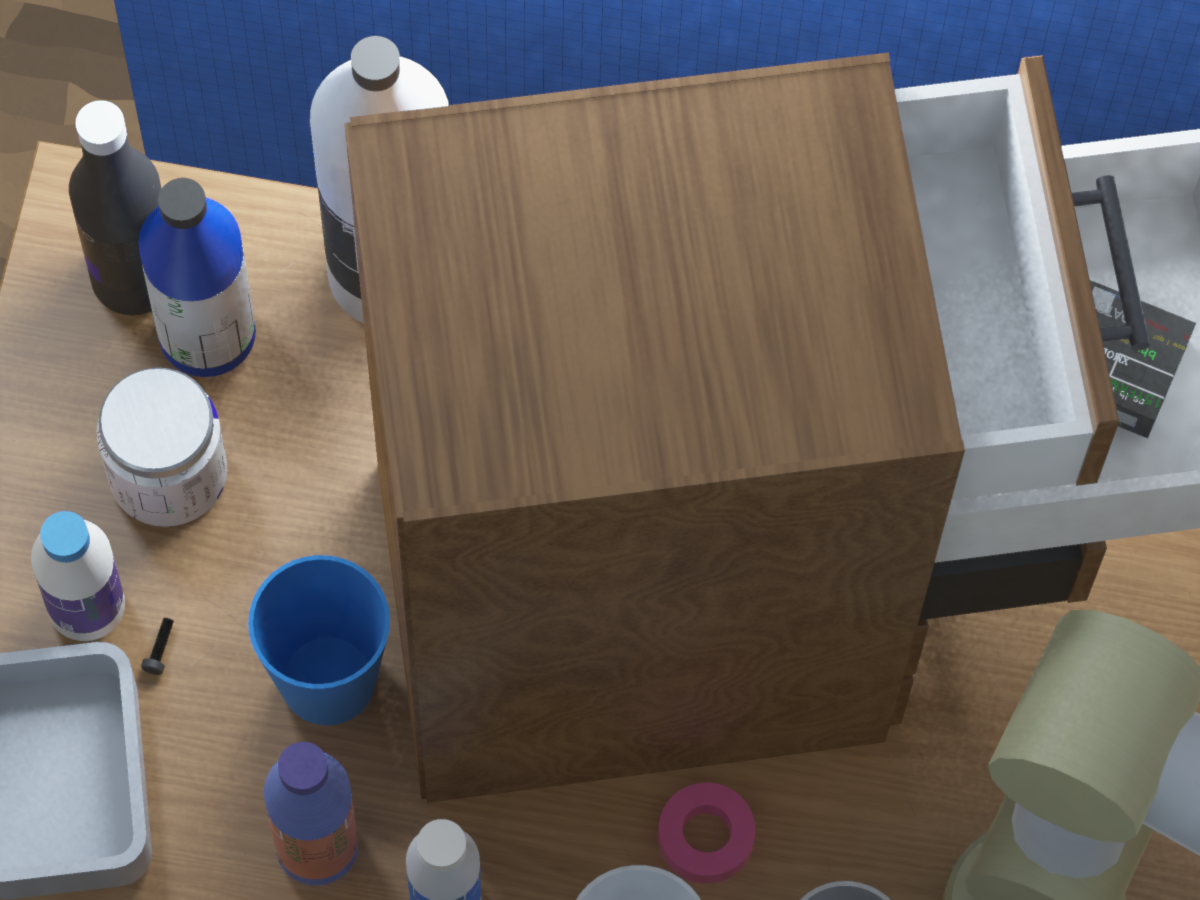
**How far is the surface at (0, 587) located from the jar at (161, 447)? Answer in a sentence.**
My estimate is 0.16 m.

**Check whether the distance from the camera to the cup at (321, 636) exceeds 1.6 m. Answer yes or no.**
Yes.

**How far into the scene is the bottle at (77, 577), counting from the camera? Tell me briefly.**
Roughly 2.49 m.

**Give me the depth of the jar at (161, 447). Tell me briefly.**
Looks like 2.53 m.

